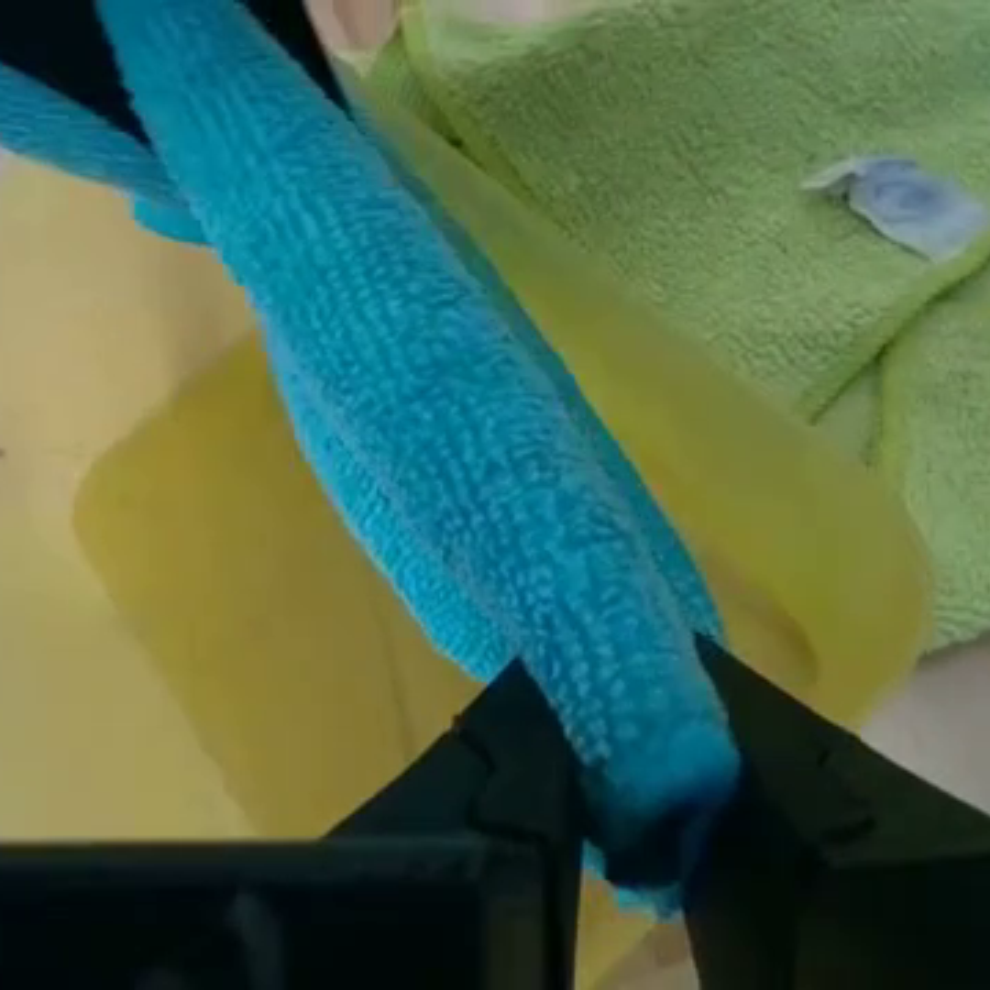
[request] how long the small white tag in real life
Give it in millimetres.
[reply] 33 mm.
